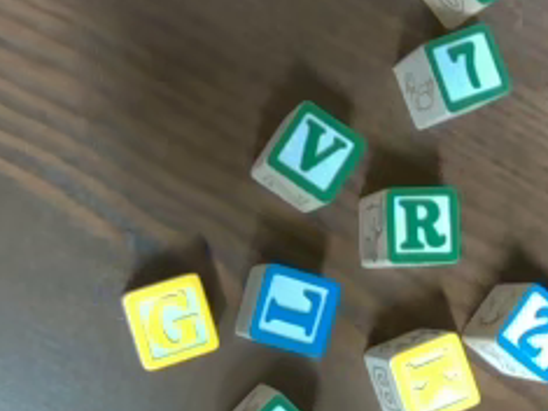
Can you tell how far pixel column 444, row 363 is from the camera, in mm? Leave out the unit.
301
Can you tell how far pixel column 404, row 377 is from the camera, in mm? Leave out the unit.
298
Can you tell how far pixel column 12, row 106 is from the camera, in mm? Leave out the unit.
304
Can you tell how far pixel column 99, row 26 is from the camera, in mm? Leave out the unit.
316
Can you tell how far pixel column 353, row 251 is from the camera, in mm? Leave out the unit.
330
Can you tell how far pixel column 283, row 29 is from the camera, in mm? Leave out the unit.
334
